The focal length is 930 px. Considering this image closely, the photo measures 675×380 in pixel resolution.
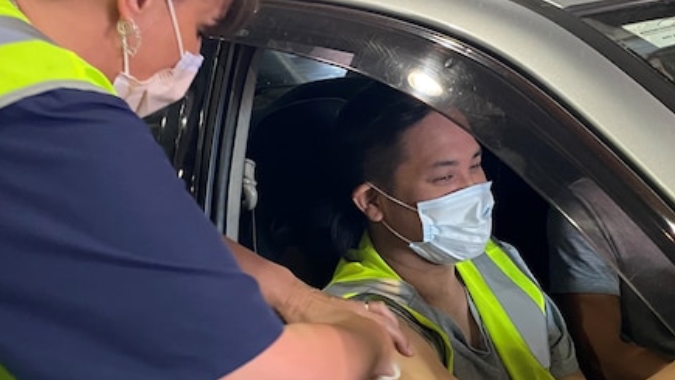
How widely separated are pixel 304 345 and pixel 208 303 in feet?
0.46

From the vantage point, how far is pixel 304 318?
1.32 m

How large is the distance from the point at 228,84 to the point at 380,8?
0.49 meters

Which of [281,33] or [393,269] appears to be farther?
[393,269]

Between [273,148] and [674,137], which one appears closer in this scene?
[674,137]

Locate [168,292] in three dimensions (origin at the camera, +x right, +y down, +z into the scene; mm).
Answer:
(-141, 85, 785)

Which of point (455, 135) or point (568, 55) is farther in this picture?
point (455, 135)

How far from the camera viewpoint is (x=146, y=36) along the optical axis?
1.07 m

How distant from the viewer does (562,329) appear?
1750 millimetres

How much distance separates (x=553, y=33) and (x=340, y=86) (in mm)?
1017

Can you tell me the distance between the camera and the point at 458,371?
1.48m

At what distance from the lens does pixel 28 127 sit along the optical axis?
0.77m

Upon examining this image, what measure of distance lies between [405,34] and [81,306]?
559 millimetres

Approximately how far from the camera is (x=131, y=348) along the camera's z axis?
0.79m

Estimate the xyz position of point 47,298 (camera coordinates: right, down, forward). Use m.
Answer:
(-0.24, 0.09, 0.78)

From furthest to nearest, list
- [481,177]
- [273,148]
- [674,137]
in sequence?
[273,148] → [481,177] → [674,137]

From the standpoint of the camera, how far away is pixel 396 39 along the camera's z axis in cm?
116

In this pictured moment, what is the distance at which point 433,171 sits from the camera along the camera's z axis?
63.2 inches

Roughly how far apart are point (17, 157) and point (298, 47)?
2.13 feet

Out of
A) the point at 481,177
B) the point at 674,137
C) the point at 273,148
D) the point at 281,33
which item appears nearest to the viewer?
the point at 674,137

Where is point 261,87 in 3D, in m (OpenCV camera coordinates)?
(-0.16, -0.22, 1.95)

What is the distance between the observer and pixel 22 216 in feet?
2.49

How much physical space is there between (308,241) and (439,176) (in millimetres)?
362
